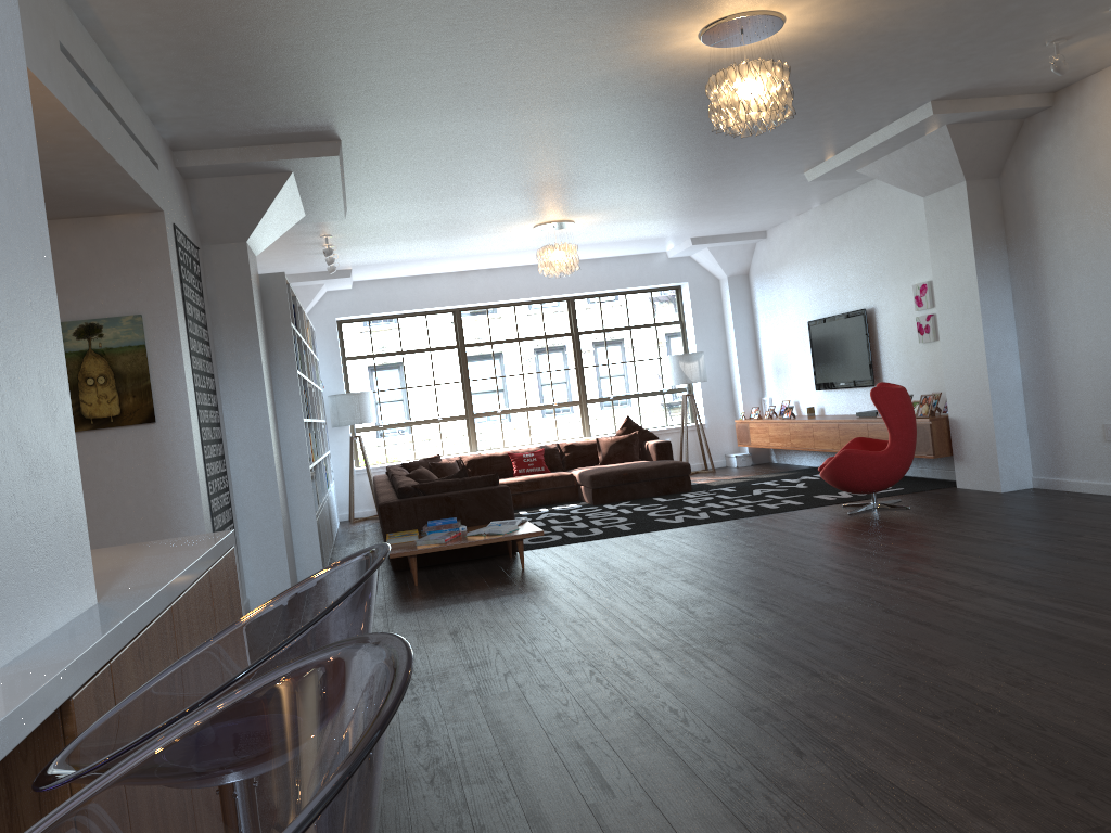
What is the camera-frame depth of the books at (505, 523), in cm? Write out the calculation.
Opposite edges: (487, 525), (526, 520)
Actual size across the line of sight ≈ 30.7 cm
Size in pixels = √((526 − 487)² + (525 − 520)²) = 39 px
Focal length ≈ 960 px
Distance from the camera = focal length × actual size / size in pixels = 960 × 30.7 / 39 = 755.7 cm
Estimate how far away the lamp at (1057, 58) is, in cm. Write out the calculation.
Opposite edges: (1055, 40), (1058, 76)
Actual size across the line of sight ≈ 21.9 cm
Size in pixels = √((1058 − 1055)² + (76 − 40)²) = 36 px
Distance from the camera = focal length × actual size / size in pixels = 960 × 21.9 / 36 = 584.0 cm
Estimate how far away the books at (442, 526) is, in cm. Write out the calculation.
Opposite edges: (422, 529), (461, 525)
Actual size across the line of sight ≈ 30.4 cm
Size in pixels = √((461 − 422)² + (529 − 525)²) = 39 px
Distance from the camera = focal length × actual size / size in pixels = 960 × 30.4 / 39 = 748.3 cm
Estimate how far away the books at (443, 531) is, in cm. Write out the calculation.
Opposite edges: (422, 532), (466, 526)
Actual size across the line of sight ≈ 34.7 cm
Size in pixels = √((466 − 422)² + (532 − 526)²) = 44 px
Distance from the camera = focal length × actual size / size in pixels = 960 × 34.7 / 44 = 757.1 cm
